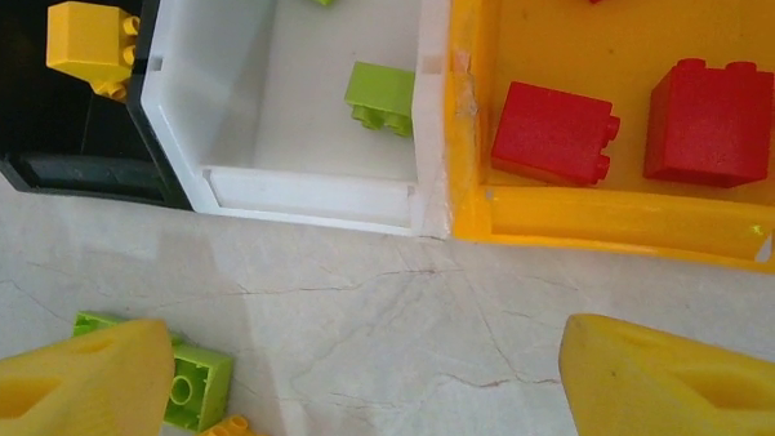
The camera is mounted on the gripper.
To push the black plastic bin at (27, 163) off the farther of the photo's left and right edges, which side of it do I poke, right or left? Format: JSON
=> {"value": "left"}
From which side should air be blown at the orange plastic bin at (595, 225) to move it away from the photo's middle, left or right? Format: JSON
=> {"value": "left"}
